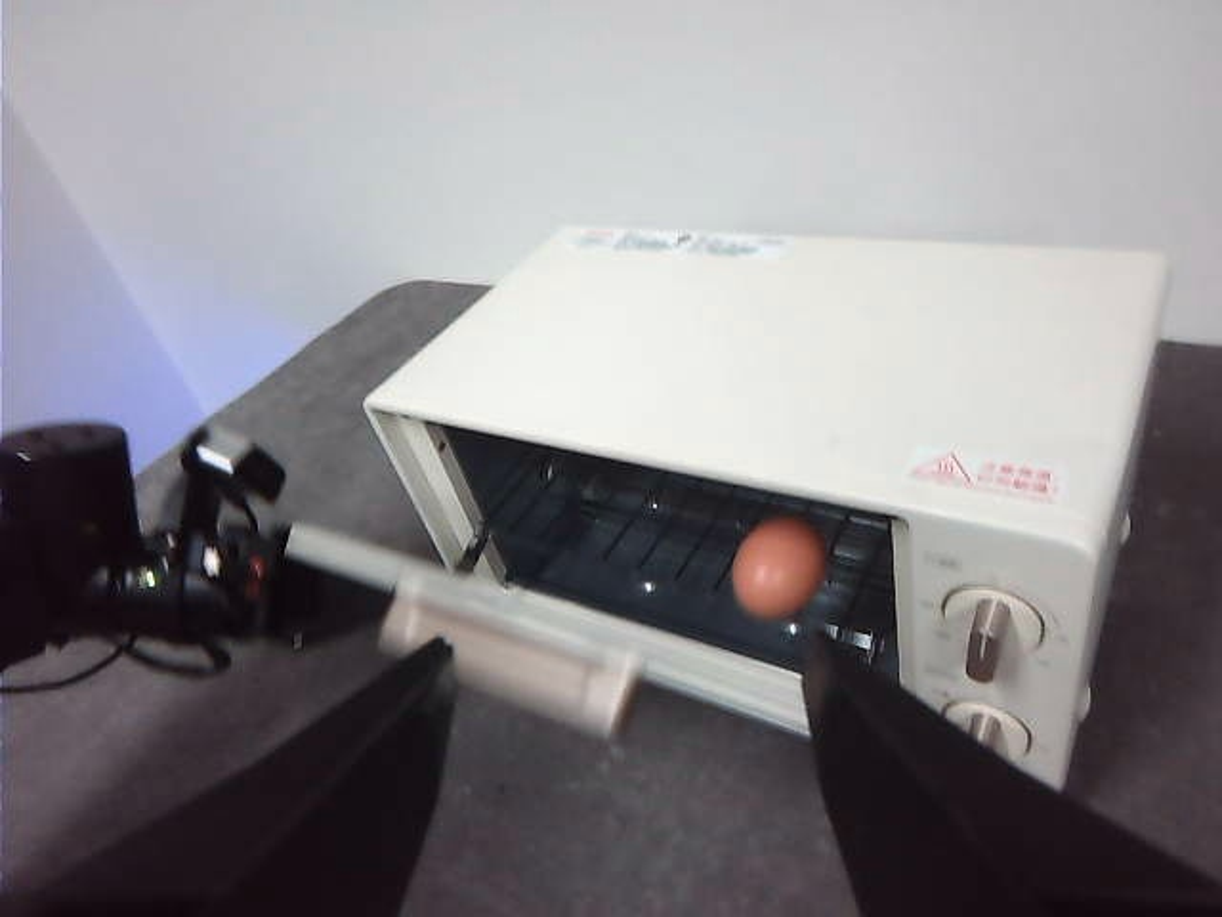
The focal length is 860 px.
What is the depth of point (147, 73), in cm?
103.5
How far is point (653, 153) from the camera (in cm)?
78.1
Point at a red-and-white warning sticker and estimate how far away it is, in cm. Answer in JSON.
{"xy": [1037, 482], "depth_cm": 31.6}
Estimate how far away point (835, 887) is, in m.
0.419
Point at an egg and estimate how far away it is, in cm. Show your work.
Position in the image: (778, 572)
Edges: (779, 518), (779, 618)
Span in the image = 618 − 518 = 100 px
Physical span ≈ 4.9 cm
Distance from the camera = focal length × physical span ÷ span in the image = 860 × 4.9 ÷ 100 = 42.1 cm
